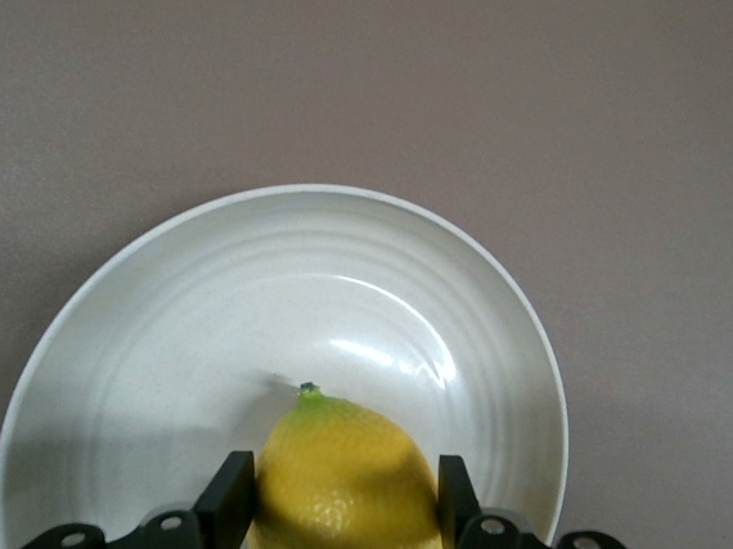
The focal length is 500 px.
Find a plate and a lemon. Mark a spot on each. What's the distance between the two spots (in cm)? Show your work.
Plate: pixel (217, 311), depth ≈ 17.4 cm
Lemon: pixel (346, 504), depth ≈ 13.2 cm
Offset across the image ≈ 6.9 cm
Depth offset = 17.4 − 13.2 = 4.2 cm
Total distance = √(offset across the image² + depth offset²) = √(6.9² + 4.2²) = 8.1 cm
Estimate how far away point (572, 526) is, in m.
0.235
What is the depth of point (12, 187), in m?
0.162
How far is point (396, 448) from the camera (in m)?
0.150
